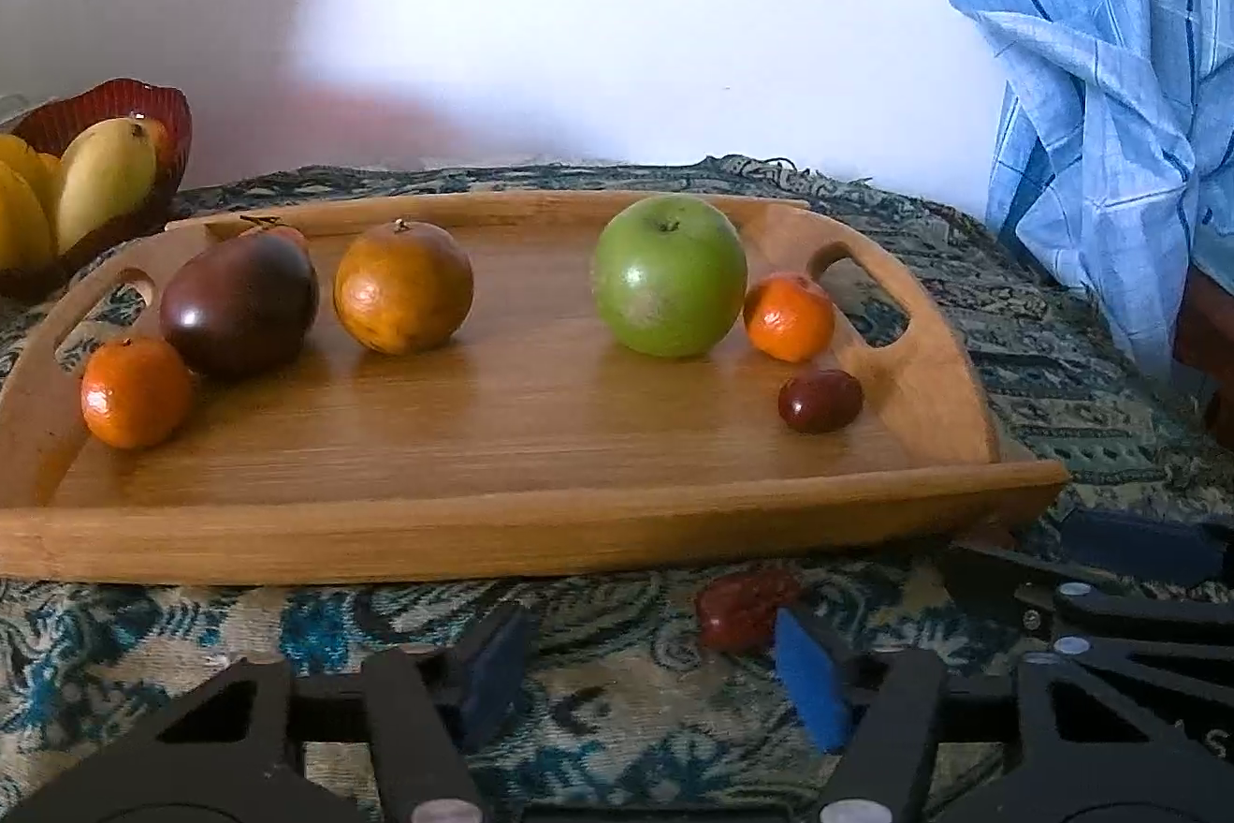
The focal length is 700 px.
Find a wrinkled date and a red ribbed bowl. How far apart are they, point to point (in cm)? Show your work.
Wrinkled date: at (739, 606), depth ~ 16.7 cm
Red ribbed bowl: at (131, 103), depth ~ 39.1 cm
Gap in the image plane ~ 54.4 cm
Depth gap = 39.1 - 16.7 = 22.4 cm
Distance = sqrt(gap in the image plane**2 + depth gap**2) = sqrt(54.4**2 + 22.4**2) = 58.8 cm
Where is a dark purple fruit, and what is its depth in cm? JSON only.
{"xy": [239, 305], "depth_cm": 21.3}
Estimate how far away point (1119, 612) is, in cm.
12.0
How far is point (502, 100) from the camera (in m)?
0.582
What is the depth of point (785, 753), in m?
0.152
